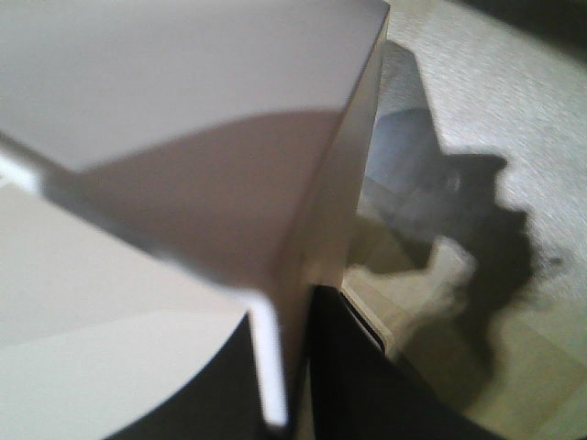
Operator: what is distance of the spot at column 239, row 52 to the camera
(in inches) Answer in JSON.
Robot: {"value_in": 4.5}
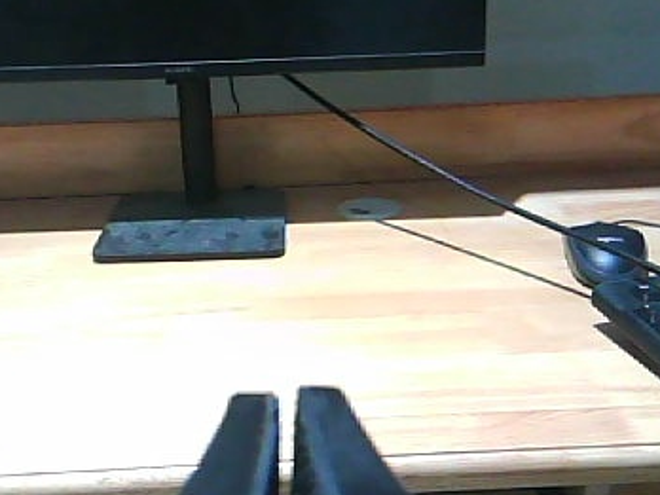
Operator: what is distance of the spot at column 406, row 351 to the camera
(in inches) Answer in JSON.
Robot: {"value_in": 25.9}
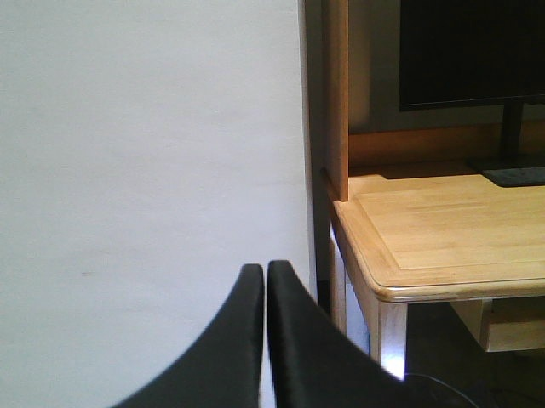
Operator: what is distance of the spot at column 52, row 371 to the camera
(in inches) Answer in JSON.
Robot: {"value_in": 37.8}
